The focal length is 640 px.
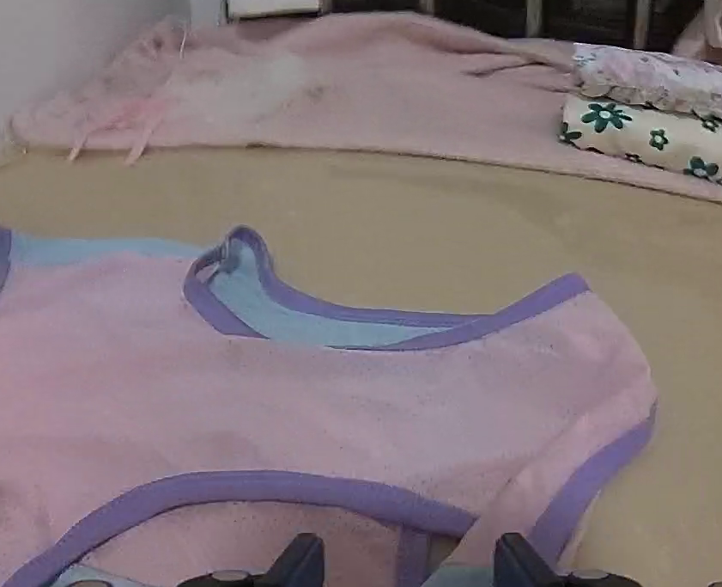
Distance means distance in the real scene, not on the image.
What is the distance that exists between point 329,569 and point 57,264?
282 millimetres

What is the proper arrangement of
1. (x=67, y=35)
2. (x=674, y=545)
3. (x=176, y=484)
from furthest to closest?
(x=67, y=35)
(x=176, y=484)
(x=674, y=545)

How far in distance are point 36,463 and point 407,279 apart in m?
0.202

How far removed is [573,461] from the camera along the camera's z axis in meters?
0.208

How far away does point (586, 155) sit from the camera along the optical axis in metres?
0.463

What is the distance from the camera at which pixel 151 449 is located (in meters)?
0.234

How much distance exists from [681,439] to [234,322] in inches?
8.07

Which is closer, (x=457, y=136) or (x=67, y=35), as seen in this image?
(x=457, y=136)

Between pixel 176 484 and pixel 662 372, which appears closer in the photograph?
pixel 176 484

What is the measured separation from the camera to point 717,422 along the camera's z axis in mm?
234

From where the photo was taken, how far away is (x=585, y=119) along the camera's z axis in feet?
1.486

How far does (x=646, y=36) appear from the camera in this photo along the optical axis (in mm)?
681

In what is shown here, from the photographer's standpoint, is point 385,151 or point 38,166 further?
point 38,166

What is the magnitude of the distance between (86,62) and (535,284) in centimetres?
68.4

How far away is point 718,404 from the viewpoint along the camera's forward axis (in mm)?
243

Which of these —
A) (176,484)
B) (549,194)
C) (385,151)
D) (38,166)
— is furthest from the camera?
(38,166)

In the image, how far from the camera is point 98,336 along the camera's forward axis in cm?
30.4

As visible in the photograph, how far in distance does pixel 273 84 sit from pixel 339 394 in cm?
41.2

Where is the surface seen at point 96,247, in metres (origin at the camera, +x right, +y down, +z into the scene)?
(-0.166, -0.033, 0.381)

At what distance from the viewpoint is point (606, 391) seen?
0.783 feet

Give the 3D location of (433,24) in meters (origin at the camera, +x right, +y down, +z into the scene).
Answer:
(0.078, -0.320, 0.708)

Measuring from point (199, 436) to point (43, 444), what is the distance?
0.070m

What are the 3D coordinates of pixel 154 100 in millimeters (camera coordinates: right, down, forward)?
(-221, -211, 642)
